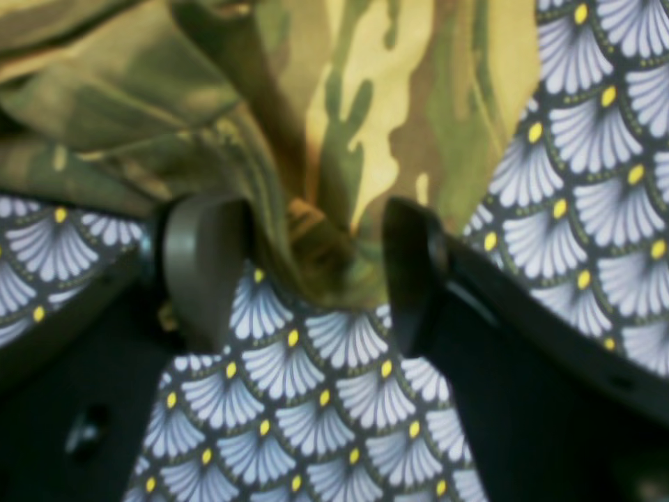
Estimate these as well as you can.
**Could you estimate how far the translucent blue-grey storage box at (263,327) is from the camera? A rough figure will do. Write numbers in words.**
can't see any translucent blue-grey storage box

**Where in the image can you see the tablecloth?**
(626,173)

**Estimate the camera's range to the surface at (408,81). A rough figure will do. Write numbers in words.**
five inches

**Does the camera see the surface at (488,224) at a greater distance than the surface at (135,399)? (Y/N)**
Y

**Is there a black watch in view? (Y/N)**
N

